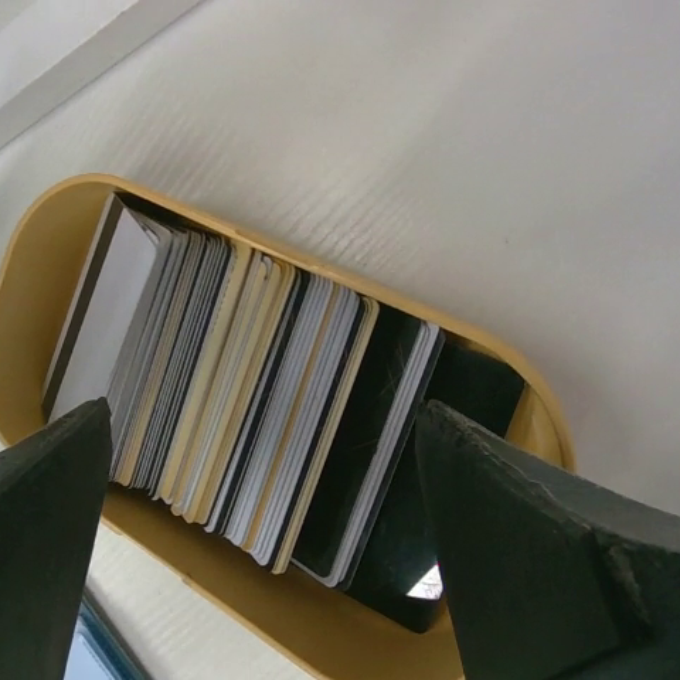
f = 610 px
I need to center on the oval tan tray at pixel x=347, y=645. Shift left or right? right
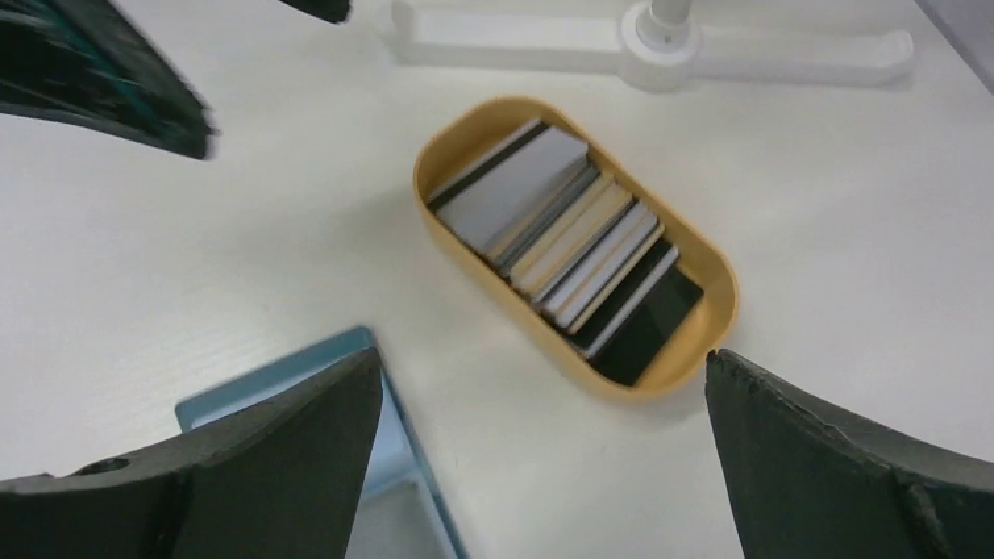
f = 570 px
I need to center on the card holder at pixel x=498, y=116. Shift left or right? left
